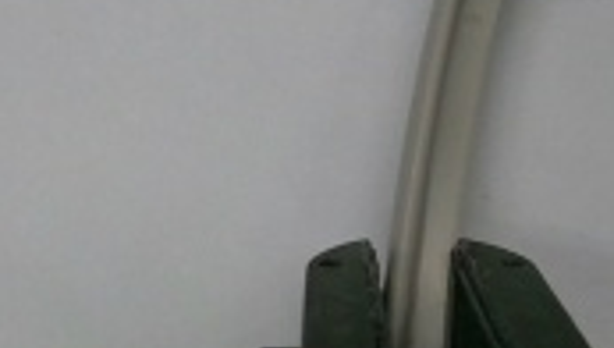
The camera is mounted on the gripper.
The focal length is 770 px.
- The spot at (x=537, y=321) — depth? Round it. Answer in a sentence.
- Its depth is about 8 cm.
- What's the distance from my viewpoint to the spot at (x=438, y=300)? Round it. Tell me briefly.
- About 9 cm from the camera.
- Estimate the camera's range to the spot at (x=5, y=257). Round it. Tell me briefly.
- About 13 cm from the camera.
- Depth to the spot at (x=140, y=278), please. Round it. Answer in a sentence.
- The spot at (x=140, y=278) sits about 12 cm away.
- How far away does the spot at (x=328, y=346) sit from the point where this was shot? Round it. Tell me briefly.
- Maybe 8 cm.
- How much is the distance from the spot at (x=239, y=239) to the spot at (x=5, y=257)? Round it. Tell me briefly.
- Roughly 4 cm in a straight line.
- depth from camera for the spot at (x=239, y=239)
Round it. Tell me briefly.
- Estimated at 12 cm.
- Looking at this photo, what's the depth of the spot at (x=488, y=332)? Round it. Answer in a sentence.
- It's roughly 8 cm from the lens.
